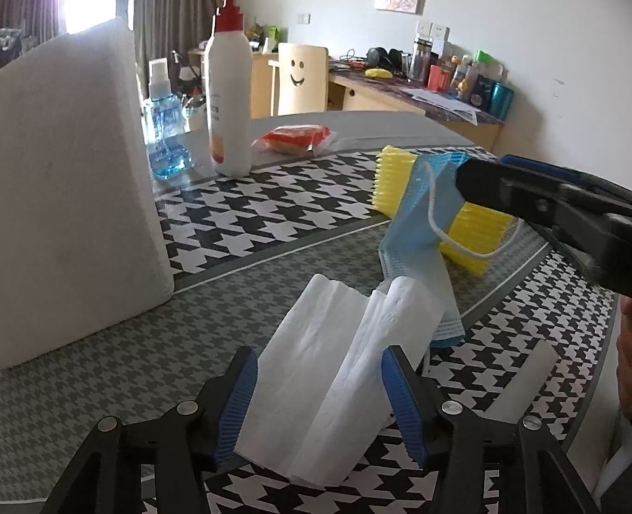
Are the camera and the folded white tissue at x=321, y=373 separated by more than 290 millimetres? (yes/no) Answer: No.
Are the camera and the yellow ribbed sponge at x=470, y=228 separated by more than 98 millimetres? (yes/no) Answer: Yes.
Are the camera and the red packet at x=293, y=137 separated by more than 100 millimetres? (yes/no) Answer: Yes.
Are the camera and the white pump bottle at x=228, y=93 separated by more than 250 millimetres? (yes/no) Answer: No.
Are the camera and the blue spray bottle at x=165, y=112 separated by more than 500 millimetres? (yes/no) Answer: No.
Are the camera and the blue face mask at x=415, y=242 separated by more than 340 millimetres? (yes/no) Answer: No.
